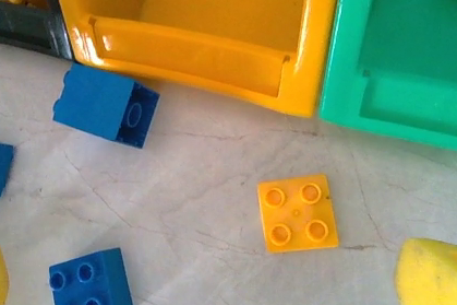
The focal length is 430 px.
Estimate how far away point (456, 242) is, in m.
0.178
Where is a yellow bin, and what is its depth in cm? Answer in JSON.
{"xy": [237, 26], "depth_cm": 22.5}
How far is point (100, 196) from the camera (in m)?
0.234
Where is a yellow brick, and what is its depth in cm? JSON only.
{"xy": [298, 218], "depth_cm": 19.1}
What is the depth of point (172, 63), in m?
0.194
